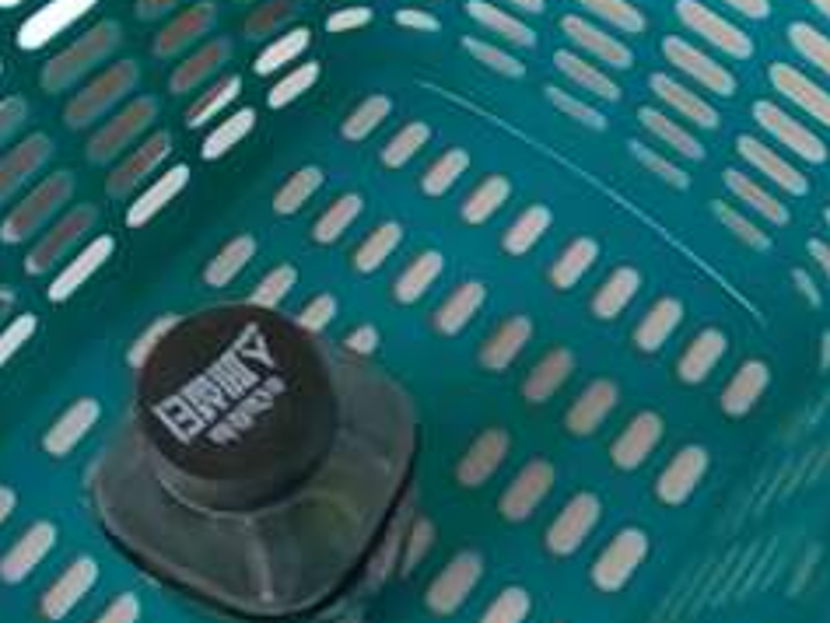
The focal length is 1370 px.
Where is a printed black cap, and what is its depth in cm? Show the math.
Pixel: (236, 393)
Endpoints: (234, 306), (234, 509)
Size in the image = 509 - 306 = 203 px
Real size ≈ 4.1 cm
Depth = focal length · real size / size in the image = 1370 · 4.1 / 203 = 27.7 cm
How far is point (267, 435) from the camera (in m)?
0.27
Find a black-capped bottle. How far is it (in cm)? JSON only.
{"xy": [253, 481], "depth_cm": 26.6}
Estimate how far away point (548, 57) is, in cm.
45.2
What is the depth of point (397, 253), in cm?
46.6
